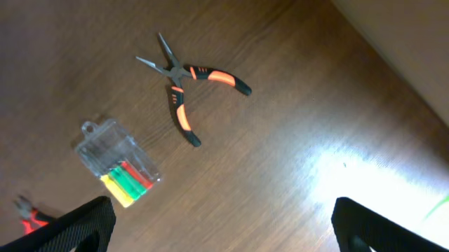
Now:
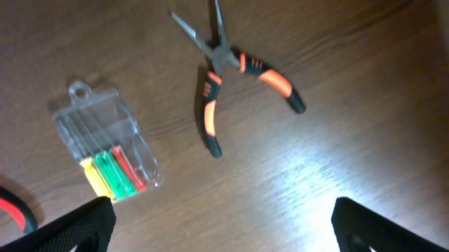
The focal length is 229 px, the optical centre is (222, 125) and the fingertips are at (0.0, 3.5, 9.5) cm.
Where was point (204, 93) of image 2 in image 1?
[173, 102]
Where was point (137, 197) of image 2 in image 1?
[148, 194]
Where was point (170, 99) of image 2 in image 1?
[152, 115]
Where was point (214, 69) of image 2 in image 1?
[175, 84]
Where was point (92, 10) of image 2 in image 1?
[84, 73]
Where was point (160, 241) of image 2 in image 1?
[178, 230]
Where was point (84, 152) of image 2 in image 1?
[102, 170]
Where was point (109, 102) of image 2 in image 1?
[110, 129]
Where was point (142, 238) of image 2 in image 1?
[164, 231]
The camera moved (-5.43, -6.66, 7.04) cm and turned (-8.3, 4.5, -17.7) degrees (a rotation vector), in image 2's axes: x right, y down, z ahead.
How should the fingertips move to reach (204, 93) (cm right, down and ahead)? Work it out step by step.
Match in image 1: (173, 102)
Lens distortion: small
Without the rotation = (173, 102) rotated by (8.3, -4.5, 17.7) degrees = (167, 50)
Disparity in y = 50 − 93 = -43 px
Pixels from centre = 50 − 125 = -75 px
Depth = (focal length × move down − pixels from centre × move ahead) / disparity = (229 × (-6.66) − (-75) × 7.04) / (-43) = (-1525.14 − (-528)) / (-43) = -997.14 / (-43) = 23.2 cm
Right of the camera = (x − centre x) × depth / focal length = (204 − 222) × 23.2 / 229 = -1.8 cm
Down from the camera = (y − centre y) × depth / focal length = (93 − 125) × 23.2 / 229 = -3.2 cm
Offset = (right, down, depth) − fingertips = (-1.8, -3.2, 23.2) − (0.0, 3.5, 9.5) = (-1.8, -6.7, 13.7) cm
Between the fingers? no
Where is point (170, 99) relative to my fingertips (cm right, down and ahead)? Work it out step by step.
Match in image 1: (152, 115)
Lens distortion: small
Without the rotation = (152, 115) rotated by (8.3, -4.5, 17.7) degrees = (142, 56)
Disparity in y = 56 − 99 = -43 px
Pixels from centre = 56 − 125 = -69 px
Depth = (focal length × move down − pixels from centre × move ahead) / disparity = (229 × (-6.66) − (-69) × 7.04) / (-43) = (-1525.14 − (-485.76)) / (-43) = -1039.38 / (-43) = 24.2 cm
Right of the camera = (x − centre x) × depth / focal length = (170 − 222) × 24.2 / 229 = -5.5 cm
Down from the camera = (y − centre y) × depth / focal length = (99 − 125) × 24.2 / 229 = -2.7 cm
Offset = (right, down, depth) − fingertips = (-5.5, -2.7, 24.2) − (0.0, 3.5, 9.5) = (-5.5, -6.2, 14.7) cm
Between the fingers? no
